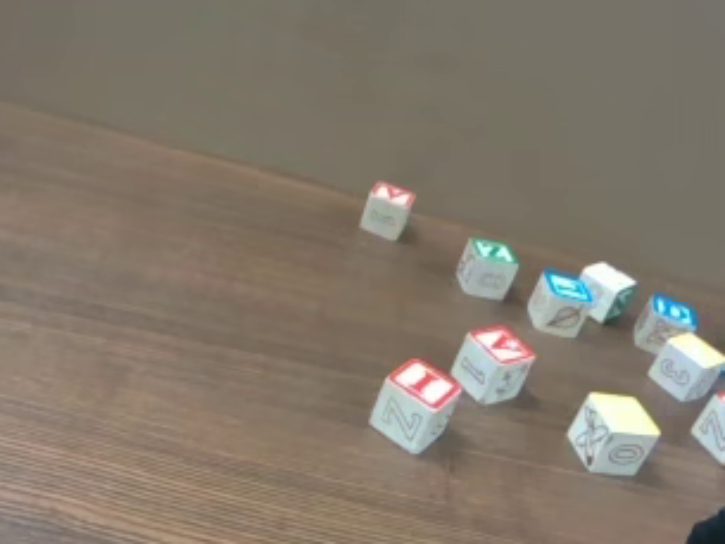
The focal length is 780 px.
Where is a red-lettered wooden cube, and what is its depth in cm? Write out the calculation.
Position in the image: (417, 400)
Edge pixels: (395, 443), (432, 369)
Size in pixels = √((432 − 395)² + (443 − 369)²) = 83 px
Physical size ≈ 4.1 cm
Distance = focal length × physical size / size in pixels = 780 × 4.1 / 83 = 38.5 cm
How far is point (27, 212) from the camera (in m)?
0.47
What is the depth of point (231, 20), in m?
0.56
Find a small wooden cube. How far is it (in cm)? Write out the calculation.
Position in the image: (685, 367)
Edge pixels: (668, 393), (704, 343)
Size in pixels = √((704 − 668)² + (393 − 343)²) = 62 px
Physical size ≈ 3.9 cm
Distance = focal length × physical size / size in pixels = 780 × 3.9 / 62 = 49.1 cm
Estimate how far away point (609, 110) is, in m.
0.59
